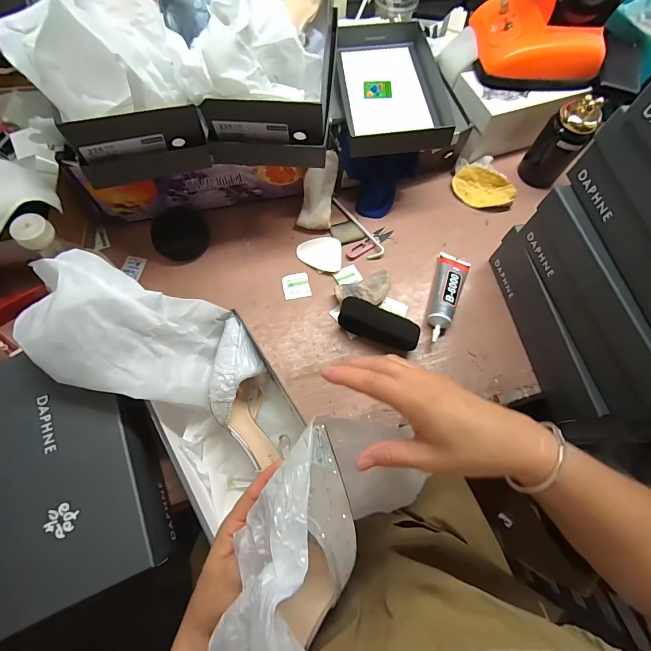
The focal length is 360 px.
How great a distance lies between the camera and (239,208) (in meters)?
0.668

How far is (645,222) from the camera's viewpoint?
37.2 cm

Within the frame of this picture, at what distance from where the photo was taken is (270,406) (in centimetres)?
50.9

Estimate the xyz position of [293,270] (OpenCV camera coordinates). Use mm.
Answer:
(-56, -96, 626)

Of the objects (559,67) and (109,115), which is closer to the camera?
(109,115)

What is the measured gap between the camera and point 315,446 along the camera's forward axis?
11.50 inches

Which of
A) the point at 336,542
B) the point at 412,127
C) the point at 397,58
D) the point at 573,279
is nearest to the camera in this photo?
the point at 336,542

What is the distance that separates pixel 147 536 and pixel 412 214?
0.636 meters

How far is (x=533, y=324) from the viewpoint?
1.816 ft

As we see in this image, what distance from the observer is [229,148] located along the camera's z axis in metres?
0.507

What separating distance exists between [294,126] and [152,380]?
37.1 centimetres

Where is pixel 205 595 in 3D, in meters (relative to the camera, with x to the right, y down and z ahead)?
(-0.100, 0.225, 0.297)

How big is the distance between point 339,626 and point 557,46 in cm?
86.4

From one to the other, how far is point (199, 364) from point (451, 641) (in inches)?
15.10

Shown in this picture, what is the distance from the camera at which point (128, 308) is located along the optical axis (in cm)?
41.0

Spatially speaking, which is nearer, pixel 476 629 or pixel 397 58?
pixel 476 629

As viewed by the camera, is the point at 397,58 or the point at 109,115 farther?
the point at 397,58

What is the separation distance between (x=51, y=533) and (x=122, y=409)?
141 mm

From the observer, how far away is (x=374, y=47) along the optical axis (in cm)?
68.6

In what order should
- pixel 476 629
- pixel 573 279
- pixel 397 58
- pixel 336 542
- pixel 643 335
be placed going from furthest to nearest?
pixel 397 58 → pixel 573 279 → pixel 643 335 → pixel 336 542 → pixel 476 629

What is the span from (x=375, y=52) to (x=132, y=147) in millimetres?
503

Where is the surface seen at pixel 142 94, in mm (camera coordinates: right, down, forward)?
(-195, -247, 381)

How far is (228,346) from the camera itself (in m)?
0.479
